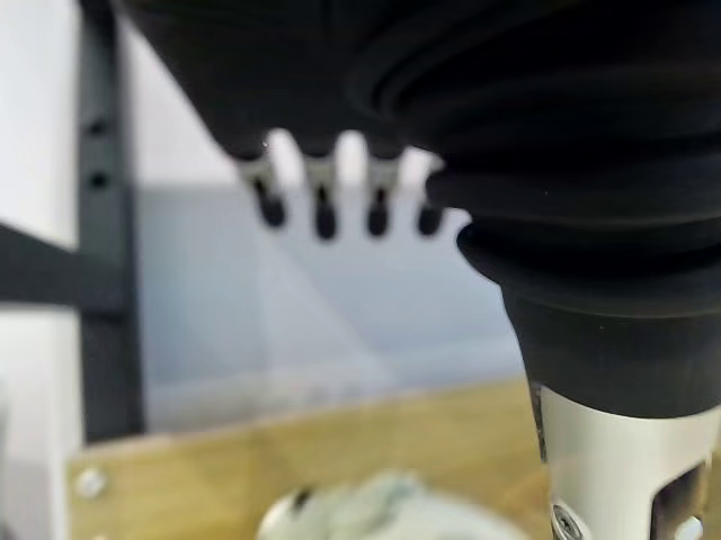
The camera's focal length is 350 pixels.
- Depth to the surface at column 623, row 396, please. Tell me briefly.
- It's roughly 8cm from the lens.
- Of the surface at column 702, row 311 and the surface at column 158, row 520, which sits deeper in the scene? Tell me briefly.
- The surface at column 158, row 520 sits farther back.
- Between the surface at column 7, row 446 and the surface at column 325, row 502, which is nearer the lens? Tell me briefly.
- The surface at column 325, row 502 sits closer.
